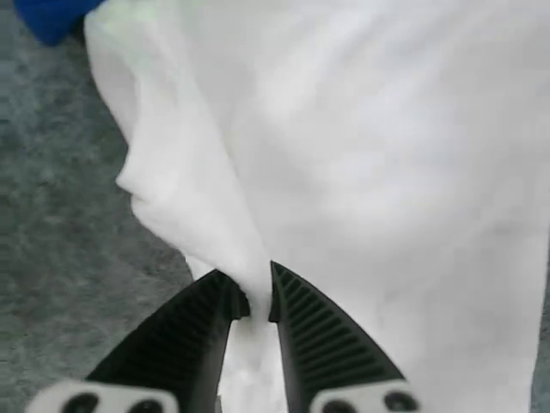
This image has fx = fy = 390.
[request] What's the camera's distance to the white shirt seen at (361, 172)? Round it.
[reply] ~5 inches
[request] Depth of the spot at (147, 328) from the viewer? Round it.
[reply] ~4 inches
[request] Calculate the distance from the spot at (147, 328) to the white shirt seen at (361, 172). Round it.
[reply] ~3 inches
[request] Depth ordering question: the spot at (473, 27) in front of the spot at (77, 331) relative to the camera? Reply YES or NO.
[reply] YES
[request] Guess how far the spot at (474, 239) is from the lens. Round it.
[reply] ~6 inches
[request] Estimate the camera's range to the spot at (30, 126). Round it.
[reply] ~5 inches
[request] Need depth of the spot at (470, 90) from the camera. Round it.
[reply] ~5 inches
